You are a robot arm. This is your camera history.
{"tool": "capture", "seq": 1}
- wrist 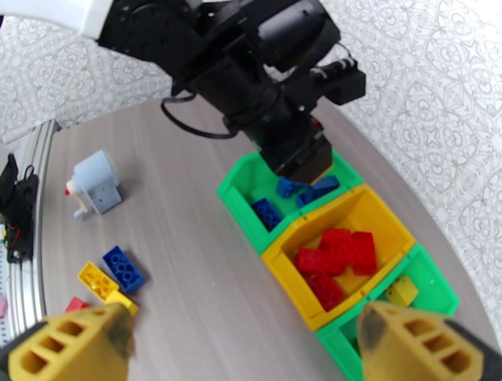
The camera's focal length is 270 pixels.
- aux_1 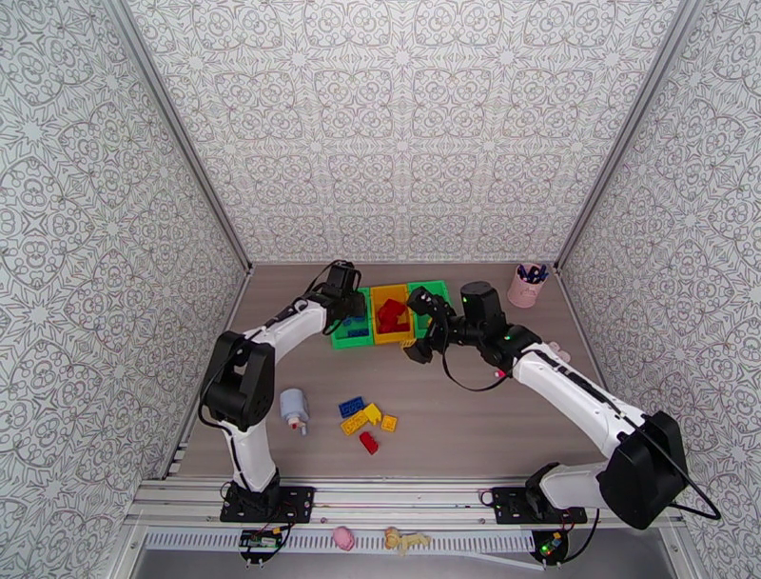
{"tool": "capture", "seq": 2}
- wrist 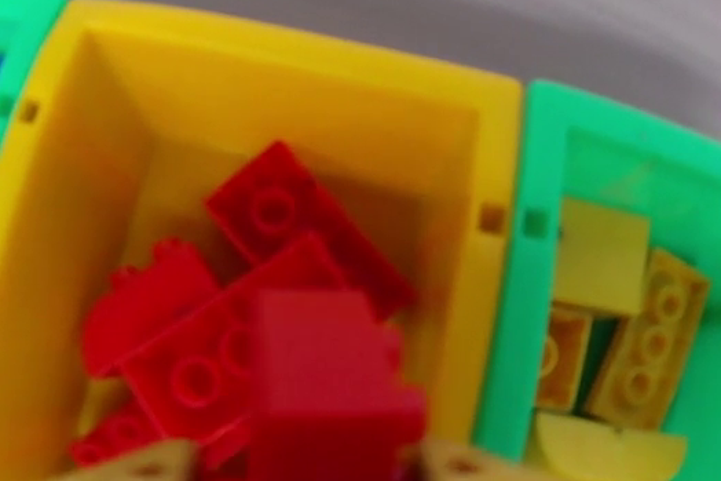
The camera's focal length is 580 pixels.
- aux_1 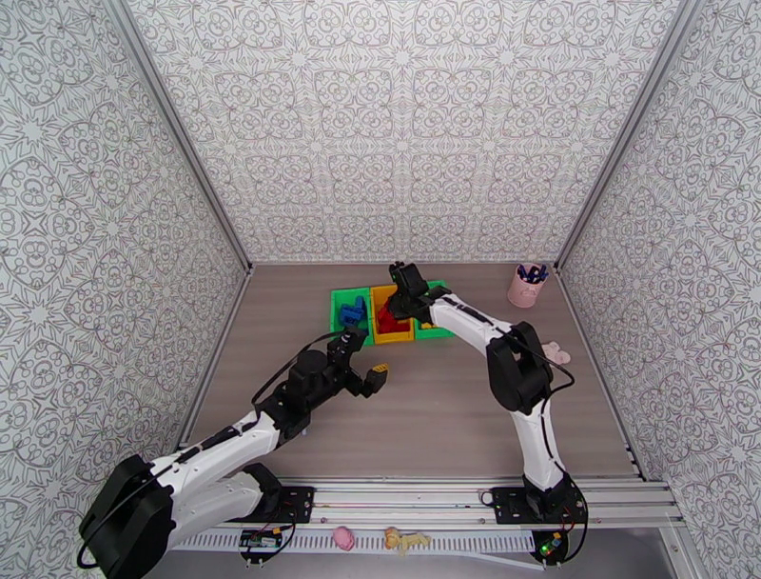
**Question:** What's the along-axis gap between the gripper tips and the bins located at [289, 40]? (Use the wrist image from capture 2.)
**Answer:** Roughly 3.1 inches

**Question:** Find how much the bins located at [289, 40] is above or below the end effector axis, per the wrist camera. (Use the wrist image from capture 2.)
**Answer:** Up: 2.1 inches

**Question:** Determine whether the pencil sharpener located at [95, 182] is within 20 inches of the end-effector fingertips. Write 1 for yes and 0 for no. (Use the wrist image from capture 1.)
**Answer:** 1

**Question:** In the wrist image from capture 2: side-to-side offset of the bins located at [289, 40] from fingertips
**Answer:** Left: 0.3 inches

